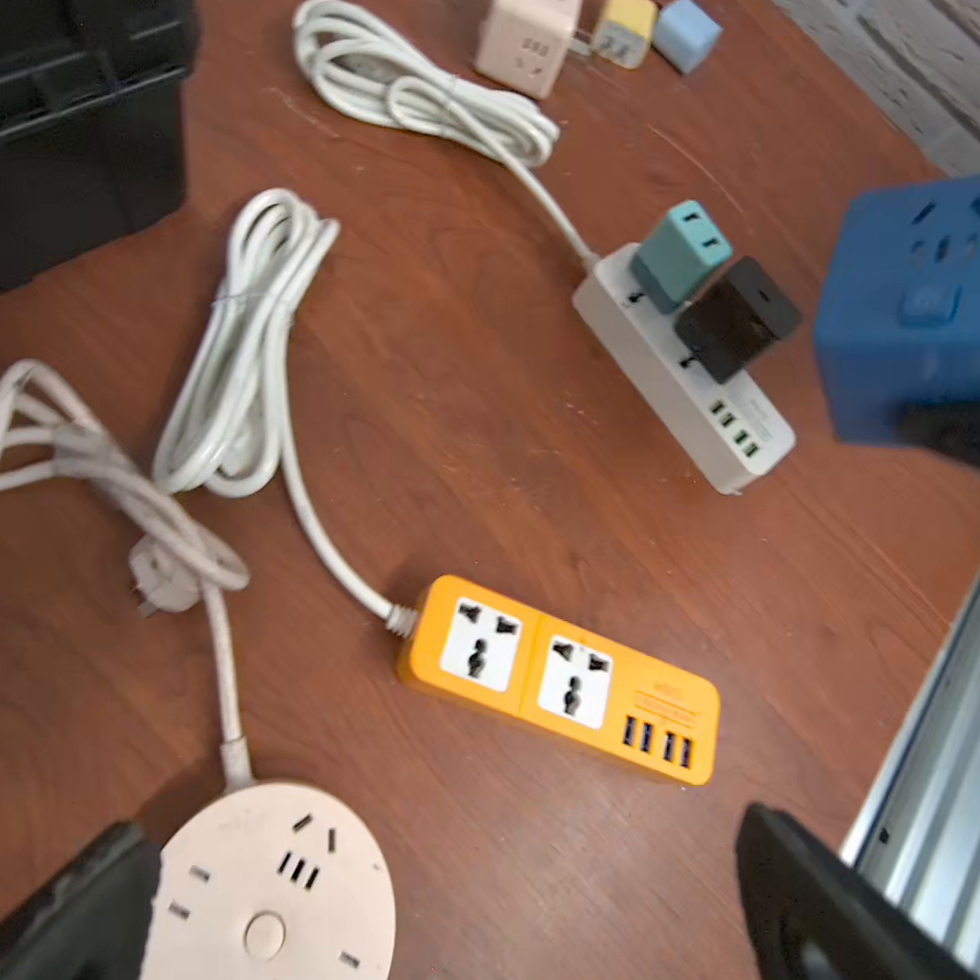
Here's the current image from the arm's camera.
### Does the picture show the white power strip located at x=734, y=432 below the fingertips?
no

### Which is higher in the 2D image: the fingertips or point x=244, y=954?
the fingertips

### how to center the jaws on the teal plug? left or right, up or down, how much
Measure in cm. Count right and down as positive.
13.0, -4.0

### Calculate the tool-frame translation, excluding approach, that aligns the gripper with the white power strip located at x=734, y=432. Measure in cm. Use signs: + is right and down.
16.7, 5.5

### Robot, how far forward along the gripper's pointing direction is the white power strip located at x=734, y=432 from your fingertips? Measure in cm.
28.0

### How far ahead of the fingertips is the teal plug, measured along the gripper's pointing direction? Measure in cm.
30.7

